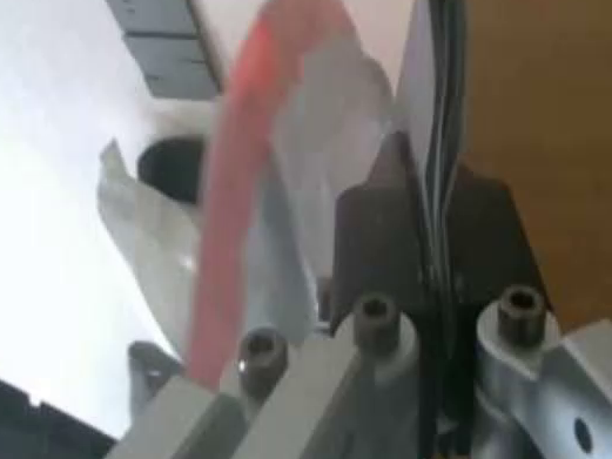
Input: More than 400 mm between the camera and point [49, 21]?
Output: Yep.
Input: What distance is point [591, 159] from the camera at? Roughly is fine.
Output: It's roughly 163 mm from the lens.
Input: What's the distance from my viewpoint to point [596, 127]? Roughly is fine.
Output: About 166 mm.
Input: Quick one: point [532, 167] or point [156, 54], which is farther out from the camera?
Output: Point [156, 54] is further away.
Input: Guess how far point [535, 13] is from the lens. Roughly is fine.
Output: Approximately 182 mm.
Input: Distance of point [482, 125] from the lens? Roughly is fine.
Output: It's roughly 172 mm from the lens.
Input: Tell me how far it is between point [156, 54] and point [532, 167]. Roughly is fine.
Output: About 531 mm apart.
